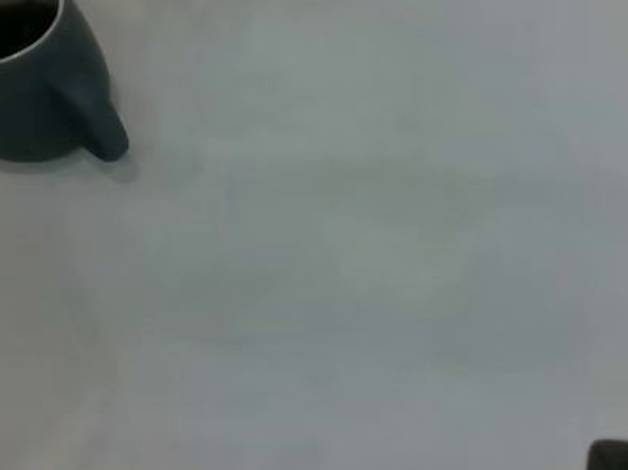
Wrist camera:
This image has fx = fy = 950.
**Name the wider object in real life: the handle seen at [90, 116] or the cup.**
the cup

**In camera terms, the target is the handle seen at [90, 116]: what left/right, up/down and forward/back move should the cup seen at [32, 105] make to get there? In cm, please.**
right: 3.1 centimeters, then down: 0.5 centimeters, then forward: 0.6 centimeters

